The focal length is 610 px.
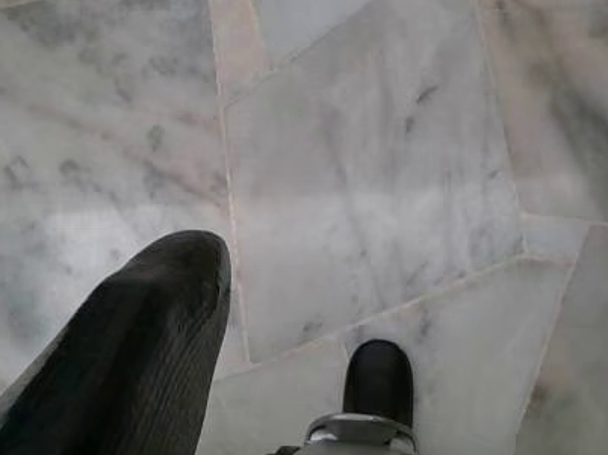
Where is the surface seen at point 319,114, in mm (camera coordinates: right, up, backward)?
(19, 135, -729)

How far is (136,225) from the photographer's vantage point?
75.1 cm

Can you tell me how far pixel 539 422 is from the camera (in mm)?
635

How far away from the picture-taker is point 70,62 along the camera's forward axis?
2.644 ft

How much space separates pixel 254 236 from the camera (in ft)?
2.371

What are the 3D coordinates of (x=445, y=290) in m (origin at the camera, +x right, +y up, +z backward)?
(0.155, -0.069, -0.670)

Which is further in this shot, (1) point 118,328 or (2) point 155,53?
(2) point 155,53

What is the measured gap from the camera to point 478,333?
0.657 meters

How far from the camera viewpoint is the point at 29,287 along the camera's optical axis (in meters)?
0.766

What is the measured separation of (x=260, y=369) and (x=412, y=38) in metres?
0.421

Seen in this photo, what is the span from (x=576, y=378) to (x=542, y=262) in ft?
0.413

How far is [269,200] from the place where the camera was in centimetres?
72.6

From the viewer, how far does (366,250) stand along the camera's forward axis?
0.695m

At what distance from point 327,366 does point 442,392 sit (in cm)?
12.7

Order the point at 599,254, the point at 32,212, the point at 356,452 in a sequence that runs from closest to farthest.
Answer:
the point at 356,452 → the point at 599,254 → the point at 32,212

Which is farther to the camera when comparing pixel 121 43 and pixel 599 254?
pixel 121 43

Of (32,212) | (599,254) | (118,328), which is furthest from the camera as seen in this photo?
(32,212)

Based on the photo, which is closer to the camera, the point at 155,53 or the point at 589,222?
the point at 589,222

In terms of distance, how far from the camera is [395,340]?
2.214 feet

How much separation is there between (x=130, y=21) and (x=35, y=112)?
167 mm

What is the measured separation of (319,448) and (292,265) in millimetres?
418

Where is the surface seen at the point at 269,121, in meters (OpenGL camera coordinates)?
(-0.040, 0.127, -0.740)

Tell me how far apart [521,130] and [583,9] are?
0.161m
